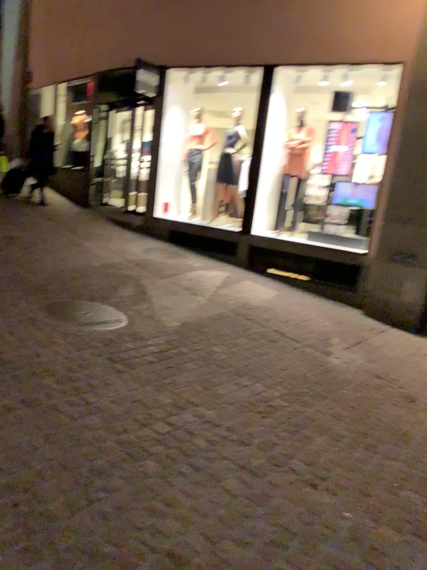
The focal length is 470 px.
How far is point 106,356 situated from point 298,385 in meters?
1.45

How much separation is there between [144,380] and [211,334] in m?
1.33

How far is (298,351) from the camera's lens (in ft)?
14.4

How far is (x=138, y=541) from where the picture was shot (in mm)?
1698

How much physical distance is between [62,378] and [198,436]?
0.87 m

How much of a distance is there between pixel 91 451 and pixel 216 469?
0.59 m

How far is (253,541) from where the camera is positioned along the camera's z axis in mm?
1847

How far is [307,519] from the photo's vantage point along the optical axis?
2.06m

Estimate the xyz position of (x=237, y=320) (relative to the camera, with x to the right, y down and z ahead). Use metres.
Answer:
(0.26, 0.43, 4.87)

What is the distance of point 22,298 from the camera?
3898 millimetres

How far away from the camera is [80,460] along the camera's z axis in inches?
80.5

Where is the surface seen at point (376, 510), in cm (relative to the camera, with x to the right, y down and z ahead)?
(78, 111, 226)

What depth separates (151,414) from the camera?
2596 mm

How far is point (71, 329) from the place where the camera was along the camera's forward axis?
3510 mm

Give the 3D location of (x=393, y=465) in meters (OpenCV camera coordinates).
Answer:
(1.06, 1.09, 2.75)

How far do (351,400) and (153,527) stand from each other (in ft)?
7.16

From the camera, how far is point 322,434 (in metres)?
2.90

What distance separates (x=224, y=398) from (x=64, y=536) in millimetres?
1538
